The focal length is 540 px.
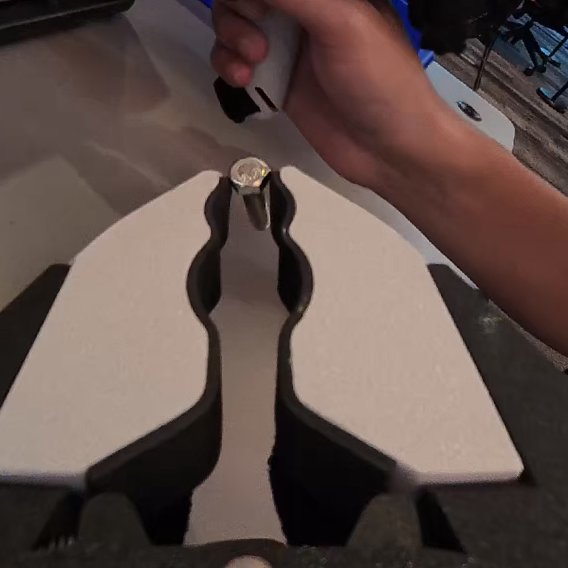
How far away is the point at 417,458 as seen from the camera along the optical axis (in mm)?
68

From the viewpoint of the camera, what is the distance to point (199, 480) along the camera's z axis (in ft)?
0.260

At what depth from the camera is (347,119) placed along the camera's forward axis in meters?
0.270

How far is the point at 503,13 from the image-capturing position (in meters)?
2.189

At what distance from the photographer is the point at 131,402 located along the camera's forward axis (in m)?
0.072

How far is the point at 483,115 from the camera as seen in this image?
24.53 inches

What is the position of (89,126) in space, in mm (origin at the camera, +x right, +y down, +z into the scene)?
(-108, -87, 282)

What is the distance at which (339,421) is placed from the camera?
0.236 feet

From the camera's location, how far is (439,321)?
8.6cm

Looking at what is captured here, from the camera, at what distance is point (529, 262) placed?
307 millimetres

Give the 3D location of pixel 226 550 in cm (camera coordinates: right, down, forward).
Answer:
(-0.6, 2.5, 5.6)

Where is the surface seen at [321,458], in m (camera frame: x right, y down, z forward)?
(0.004, 0.022, 0.073)
